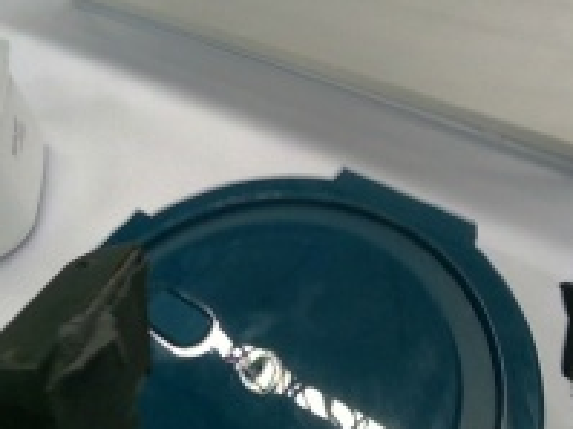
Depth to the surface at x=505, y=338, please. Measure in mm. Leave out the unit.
160

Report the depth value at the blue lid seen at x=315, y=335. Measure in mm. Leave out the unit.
171

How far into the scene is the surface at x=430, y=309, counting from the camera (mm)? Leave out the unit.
169

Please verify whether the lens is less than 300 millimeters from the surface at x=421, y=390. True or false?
true

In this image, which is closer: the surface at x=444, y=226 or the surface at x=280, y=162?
surface at x=444, y=226

